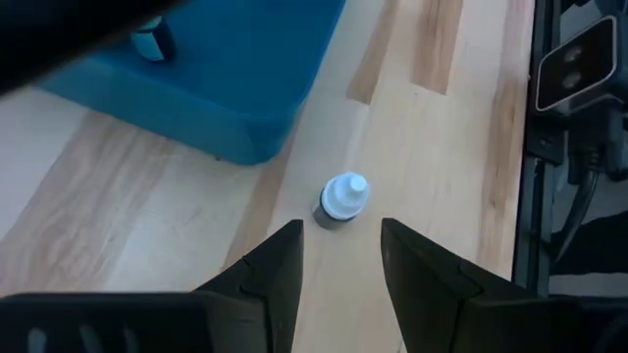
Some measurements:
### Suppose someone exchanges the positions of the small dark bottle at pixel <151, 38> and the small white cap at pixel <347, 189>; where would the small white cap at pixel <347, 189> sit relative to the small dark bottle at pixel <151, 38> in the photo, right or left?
Left.

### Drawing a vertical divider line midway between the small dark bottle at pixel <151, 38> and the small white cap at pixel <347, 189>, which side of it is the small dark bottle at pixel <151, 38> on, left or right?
Left.

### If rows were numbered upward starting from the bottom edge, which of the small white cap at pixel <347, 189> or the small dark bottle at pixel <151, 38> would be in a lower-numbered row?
The small white cap.

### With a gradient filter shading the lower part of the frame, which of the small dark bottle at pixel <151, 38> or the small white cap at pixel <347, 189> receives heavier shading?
The small white cap.

